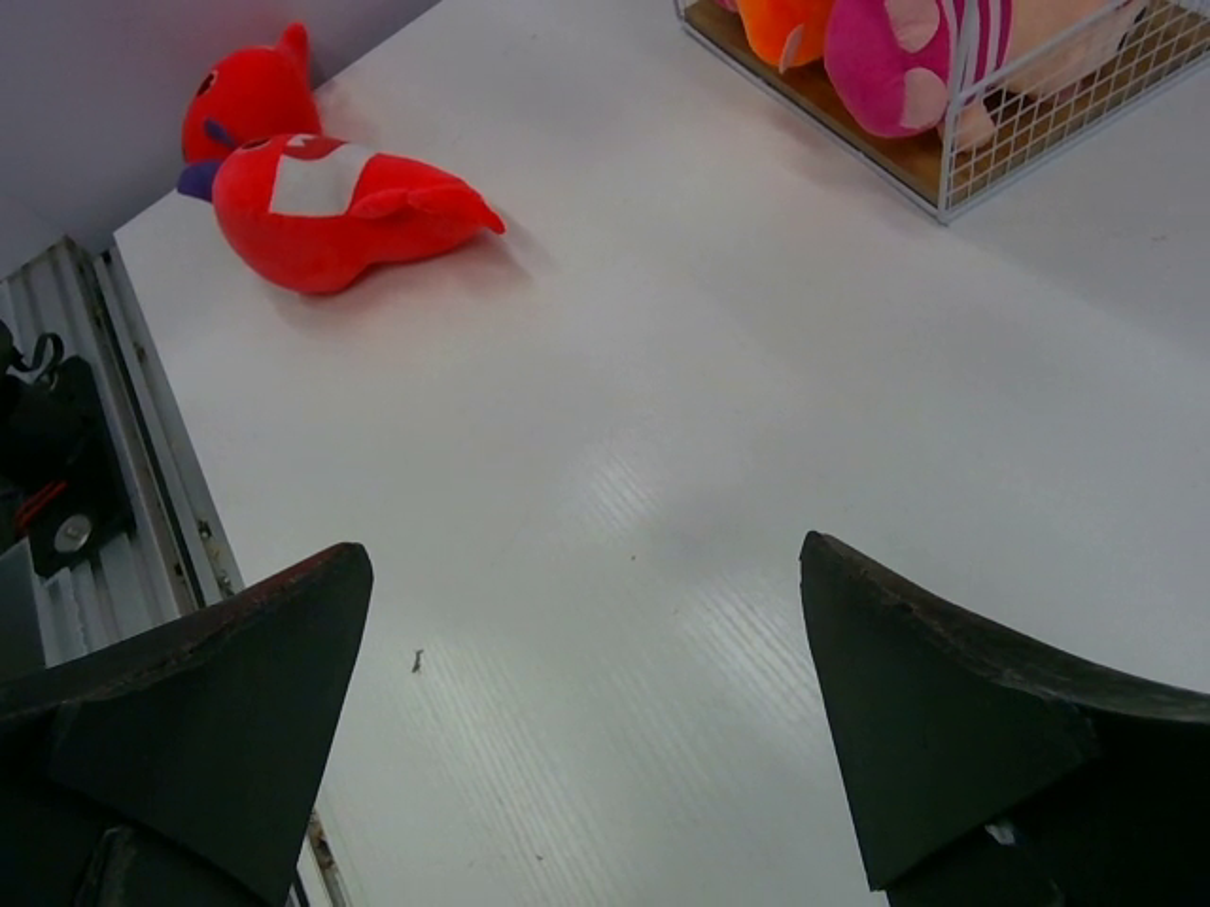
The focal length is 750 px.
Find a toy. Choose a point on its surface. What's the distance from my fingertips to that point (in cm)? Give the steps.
Where the fingertips would meet: at (582, 555), depth ≈ 14.9 cm
Toy: at (258, 89), depth ≈ 55.3 cm
Ahead = object depth − fingertip depth = 55.3 − 14.9 = 40.4 cm
Right of the fingertips ≈ -25.7 cm
Down from the fingertips ≈ -29.6 cm
Distance = √(ahead² + right² + down²) = √(40.4² + (-25.7)² + (-29.6)²) = 56.3 cm
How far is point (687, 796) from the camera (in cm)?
31.4
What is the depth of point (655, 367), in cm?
42.9
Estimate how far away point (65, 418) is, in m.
0.521
